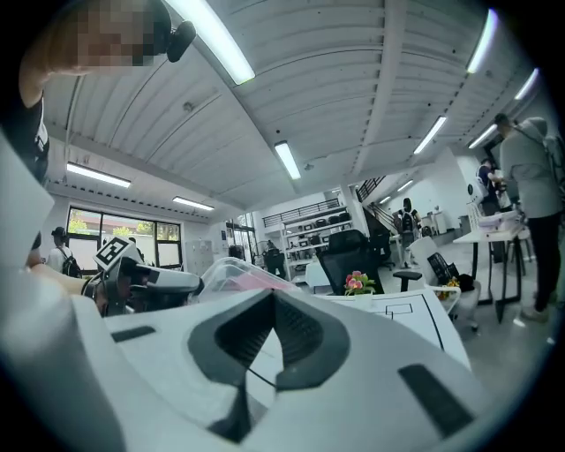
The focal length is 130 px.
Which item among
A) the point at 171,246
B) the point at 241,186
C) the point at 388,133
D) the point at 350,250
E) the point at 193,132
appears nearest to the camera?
the point at 350,250

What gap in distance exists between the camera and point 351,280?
0.45 metres

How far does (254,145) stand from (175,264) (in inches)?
176.26

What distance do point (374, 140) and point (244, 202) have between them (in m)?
4.04

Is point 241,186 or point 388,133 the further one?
point 241,186

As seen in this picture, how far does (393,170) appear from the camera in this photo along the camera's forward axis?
315.2 centimetres

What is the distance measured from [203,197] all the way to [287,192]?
253.8 cm

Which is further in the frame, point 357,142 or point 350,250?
point 357,142

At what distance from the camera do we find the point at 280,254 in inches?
130.74

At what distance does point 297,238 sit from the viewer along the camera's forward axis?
369.8 centimetres

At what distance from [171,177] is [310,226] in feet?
11.40

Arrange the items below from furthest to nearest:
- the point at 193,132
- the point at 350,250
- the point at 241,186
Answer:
the point at 241,186 → the point at 193,132 → the point at 350,250

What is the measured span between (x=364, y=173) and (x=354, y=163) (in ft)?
2.10

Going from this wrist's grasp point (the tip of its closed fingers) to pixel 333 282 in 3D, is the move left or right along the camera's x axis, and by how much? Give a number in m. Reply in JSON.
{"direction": "right", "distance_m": 0.465}

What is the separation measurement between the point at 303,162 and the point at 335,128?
1.06m

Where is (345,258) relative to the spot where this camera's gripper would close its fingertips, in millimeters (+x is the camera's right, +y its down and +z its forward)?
(580, 218, 920)

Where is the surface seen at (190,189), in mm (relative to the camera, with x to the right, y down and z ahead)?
(-1949, -822, 2648)

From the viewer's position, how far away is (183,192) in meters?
2.97

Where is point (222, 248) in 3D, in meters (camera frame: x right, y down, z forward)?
(-2.106, 0.886, 4.967)

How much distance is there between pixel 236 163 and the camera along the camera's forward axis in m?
2.46

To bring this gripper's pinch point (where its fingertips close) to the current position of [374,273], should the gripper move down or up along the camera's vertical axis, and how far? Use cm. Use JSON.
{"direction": "down", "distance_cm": 33.8}

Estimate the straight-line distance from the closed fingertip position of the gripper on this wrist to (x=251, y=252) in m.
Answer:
4.64

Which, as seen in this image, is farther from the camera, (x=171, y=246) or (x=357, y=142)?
(x=171, y=246)

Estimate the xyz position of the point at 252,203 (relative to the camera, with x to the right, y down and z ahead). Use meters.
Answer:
(-0.847, -0.789, 4.626)

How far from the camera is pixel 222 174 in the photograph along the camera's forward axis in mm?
2689

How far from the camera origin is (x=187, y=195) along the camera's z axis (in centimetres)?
315.4

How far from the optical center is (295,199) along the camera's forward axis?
4493 millimetres
